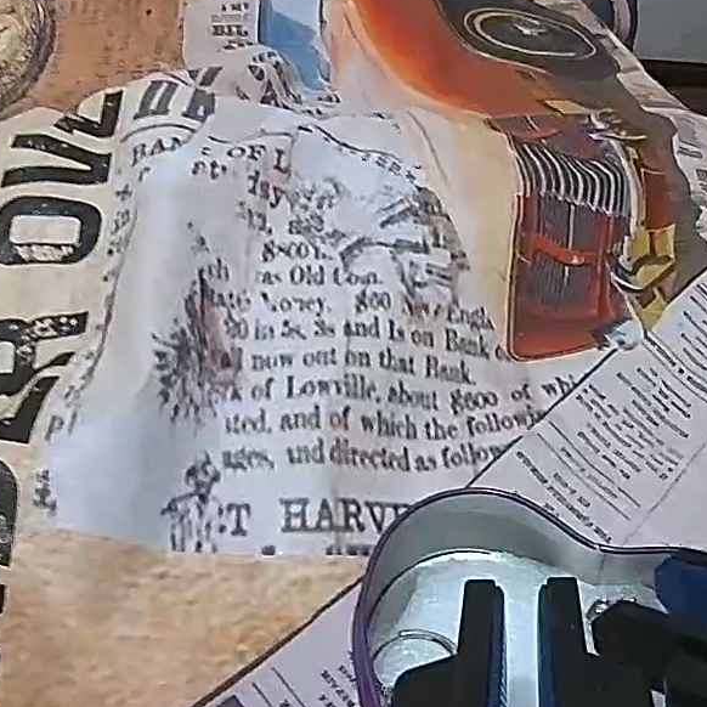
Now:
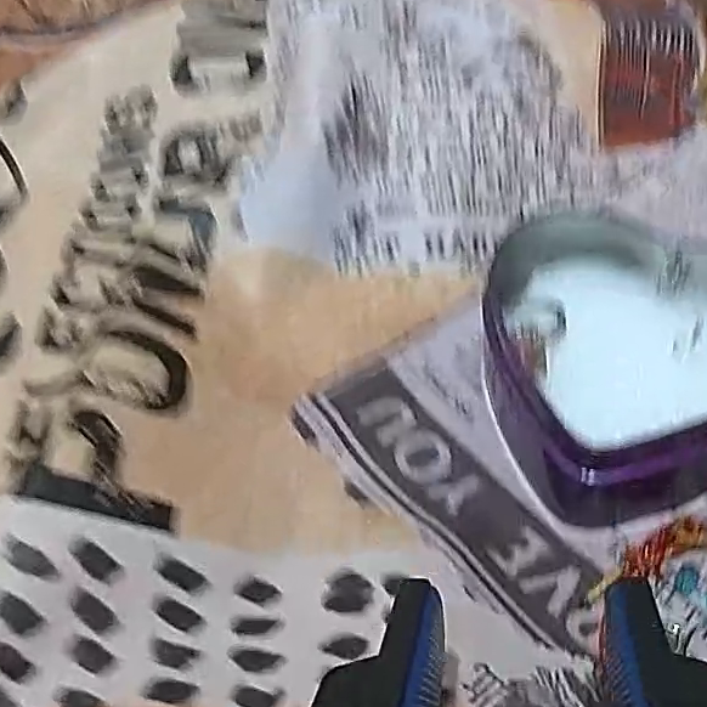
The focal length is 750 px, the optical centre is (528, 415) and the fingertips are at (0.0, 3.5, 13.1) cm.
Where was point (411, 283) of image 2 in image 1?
[264, 574]
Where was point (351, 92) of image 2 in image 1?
[198, 284]
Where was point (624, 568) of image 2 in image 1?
out of view
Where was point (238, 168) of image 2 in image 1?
[48, 404]
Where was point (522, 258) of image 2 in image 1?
[406, 553]
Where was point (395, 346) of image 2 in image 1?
[244, 666]
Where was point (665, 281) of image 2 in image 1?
[582, 571]
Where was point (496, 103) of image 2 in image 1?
[381, 295]
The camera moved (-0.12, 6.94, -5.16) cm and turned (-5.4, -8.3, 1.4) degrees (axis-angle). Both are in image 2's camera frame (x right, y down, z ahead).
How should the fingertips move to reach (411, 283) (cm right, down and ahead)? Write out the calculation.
Same point in image 1: (264, 574)
Lens distortion: significant, but it mostly cancels in the depth
Corrected for the turn = (264, 574) rotated by (5.4, 8.3, -1.4) degrees = (387, 501)
Disparity in y = 501 - 283 = 218 px
Pixels from centre = 501 - 415 = 86 px
Depth = (focal length * move down - pixels from centre * move ahead) / disparity = (750 * 6.94 - 86 * (-5.16)) / 218 = (5205 - (-443.76)) / 218 = 5648.76 / 218 = 25.9 cm
Right of the camera = (x - centre x) * depth / focal length = (411 - 528) * 25.9 / 750 = -4.0 cm
Down from the camera = (y - centre y) * depth / focal length = (283 - 415) * 25.9 / 750 = -4.6 cm
Offset = (right, down, depth) - fingertips = (-4.0, -4.6, 25.9) - (0.0, 3.5, 13.1) = (-4.0, -8.1, 12.8) cm
Between the fingers? no
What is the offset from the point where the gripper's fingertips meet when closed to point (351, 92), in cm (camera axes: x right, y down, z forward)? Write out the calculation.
Same point in image 1: (198, 284)
Lens distortion: too large to triangulate
Depth by eye: about 27.2 cm
Right of the camera: about -7.0 cm
Down from the camera: about -12.8 cm
Offset = (right, down, depth) - fingertips = (-7.0, -12.8, 27.2) - (0.0, 3.5, 13.1) = (-7.0, -16.3, 14.1) cm
Between the fingers? no
